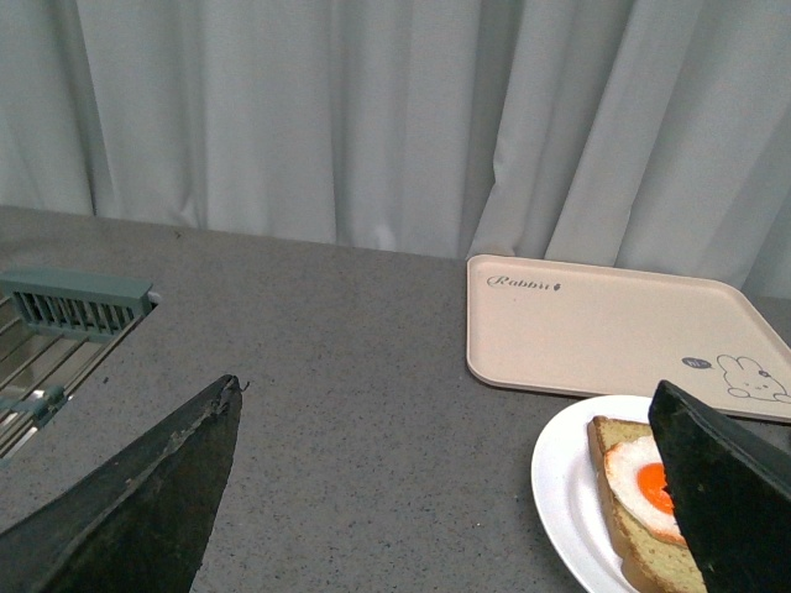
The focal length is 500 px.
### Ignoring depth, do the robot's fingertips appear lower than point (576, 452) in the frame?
No.

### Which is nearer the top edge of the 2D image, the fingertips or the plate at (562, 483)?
The fingertips are nearer the top of the 2D image than the plate at (562, 483).

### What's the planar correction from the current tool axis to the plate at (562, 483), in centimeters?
It's 12cm right and 24cm down.

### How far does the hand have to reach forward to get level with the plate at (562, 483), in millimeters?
Estimated 181mm.

